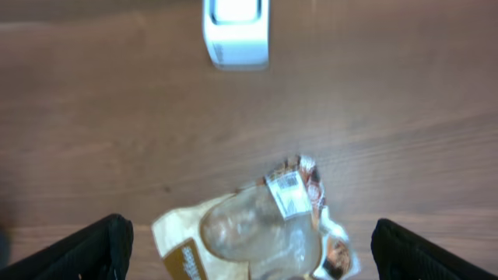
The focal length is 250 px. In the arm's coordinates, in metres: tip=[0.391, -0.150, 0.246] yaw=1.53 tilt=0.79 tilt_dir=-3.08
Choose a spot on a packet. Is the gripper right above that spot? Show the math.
Packet: at (260, 234)
Going straight down, the gripper lands at: (267, 228)
Error right in the picture ~ -0.009 m
Error up in the picture ~ -0.006 m
Picture right, in the arm's axes = (cos(yaw), sin(yaw)) = (cos(1.53), sin(1.53)) = (0.041, 0.999)
Picture up, in the arm's axes = (-sin(yaw), cos(yaw)) = (-0.999, 0.041)
Move = error right * picture right + error up * picture up = -0.009 * (0.041, 0.999) + (-0.006) * (-0.999, 0.041) = (0.006, -0.009) m
New position = tip + move = (0.391, -0.150) + (0.006, -0.009) = (0.397, -0.159) m
Distance to move = sqrt(0.006**2 + (-0.009)**2) = 0.011 m
Lined up (within 0.02 m)? 0.011 < 0.02, so yes
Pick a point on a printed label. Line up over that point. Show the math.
Printed label: at (288, 189)
Going straight down, the gripper lands at: (267, 228)
Error right in the picture ~ 0.025 m
Error up in the picture ~ 0.045 m
Picture right, in the arm's axes = (cos(yaw), sin(yaw)) = (cos(1.53), sin(1.53)) = (0.041, 0.999)
Picture up, in the arm's axes = (-sin(yaw), cos(yaw)) = (-0.999, 0.041)
Move = error right * picture right + error up * picture up = 0.025 * (0.041, 0.999) + 0.045 * (-0.999, 0.041) = (-0.044, 0.027) m
New position = tip + move = (0.391, -0.150) + (-0.044, 0.027) = (0.347, -0.123) m
Distance to move = sqrt((-0.044)**2 + 0.027**2) = 0.052 m
Lined up before the move (within 0.02 m)? 0.052 >= 0.02, so no
